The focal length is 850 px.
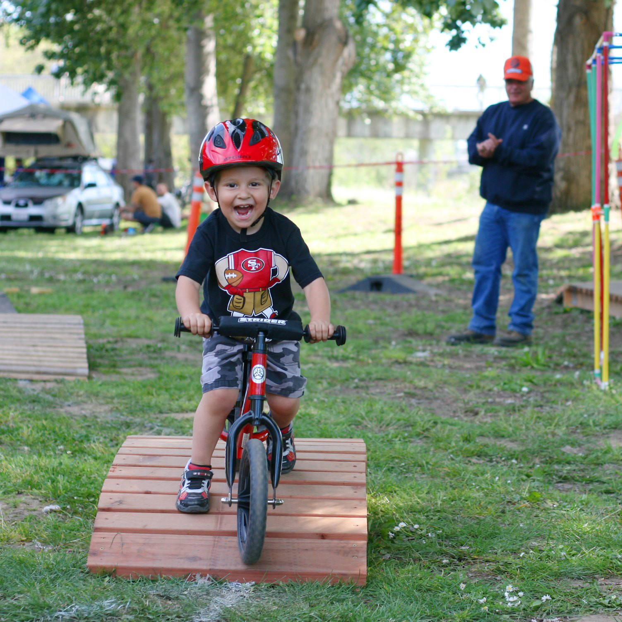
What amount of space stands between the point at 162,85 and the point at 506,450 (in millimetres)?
26284

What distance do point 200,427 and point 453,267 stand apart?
10.1m

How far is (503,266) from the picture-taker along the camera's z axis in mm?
12391

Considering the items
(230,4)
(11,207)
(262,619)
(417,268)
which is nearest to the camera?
(262,619)

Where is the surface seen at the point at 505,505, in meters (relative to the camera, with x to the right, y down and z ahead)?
(0.89, 0.89, 3.91)

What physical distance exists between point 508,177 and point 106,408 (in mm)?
3872

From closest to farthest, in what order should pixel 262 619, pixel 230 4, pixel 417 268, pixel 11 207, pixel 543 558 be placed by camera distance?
pixel 262 619, pixel 543 558, pixel 417 268, pixel 11 207, pixel 230 4

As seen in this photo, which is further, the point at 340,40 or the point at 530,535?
the point at 340,40

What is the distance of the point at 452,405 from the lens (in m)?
5.70

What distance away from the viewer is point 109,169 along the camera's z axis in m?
32.2

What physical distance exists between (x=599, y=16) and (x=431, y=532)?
12.5 metres

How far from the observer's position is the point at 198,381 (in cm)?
623

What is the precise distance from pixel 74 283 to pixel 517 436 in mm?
7974

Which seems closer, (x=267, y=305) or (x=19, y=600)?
(x=19, y=600)

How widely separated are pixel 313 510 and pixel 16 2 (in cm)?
1639

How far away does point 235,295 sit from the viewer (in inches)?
135

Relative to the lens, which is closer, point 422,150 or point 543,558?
point 543,558

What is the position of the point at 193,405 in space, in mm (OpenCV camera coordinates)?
(-763, 614, 5559)

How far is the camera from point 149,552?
3158 mm

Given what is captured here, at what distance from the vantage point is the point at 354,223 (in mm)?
18953

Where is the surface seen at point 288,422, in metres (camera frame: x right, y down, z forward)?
(-0.09, 0.47, 3.61)

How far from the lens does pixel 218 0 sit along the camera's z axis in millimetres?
20750

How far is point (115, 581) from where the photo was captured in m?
3.06
